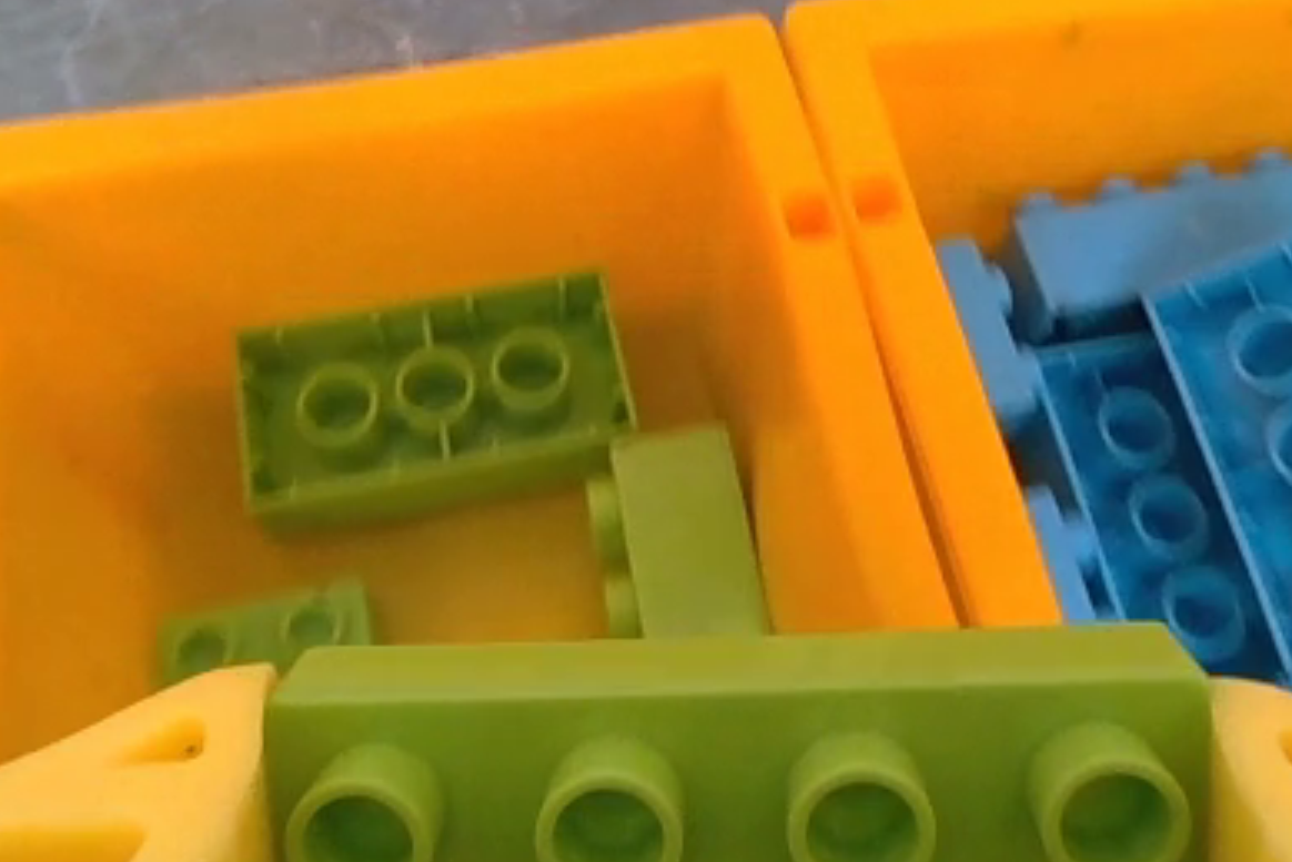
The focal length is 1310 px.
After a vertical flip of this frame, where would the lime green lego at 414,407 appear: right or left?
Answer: left
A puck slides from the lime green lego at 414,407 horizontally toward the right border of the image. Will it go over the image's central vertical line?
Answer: yes
